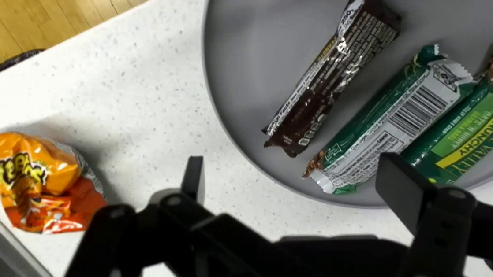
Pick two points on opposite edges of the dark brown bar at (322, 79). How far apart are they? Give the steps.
Physical size ≈ 12.3 cm
Edges: (268, 147), (385, 2)
Size in pixels = √((385 − 268)² + (147 − 2)²) = 186 px
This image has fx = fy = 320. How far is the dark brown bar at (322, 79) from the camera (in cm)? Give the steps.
Distance = focal length × physical size / size in pixels = 320 × 12.3 / 186 = 21.2 cm
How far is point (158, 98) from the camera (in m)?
0.27
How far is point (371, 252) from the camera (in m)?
0.09
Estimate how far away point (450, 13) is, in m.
0.21
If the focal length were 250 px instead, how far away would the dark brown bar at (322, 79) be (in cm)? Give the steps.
Distance = focal length × physical size / size in pixels = 250 × 12.3 / 186 = 16.5 cm
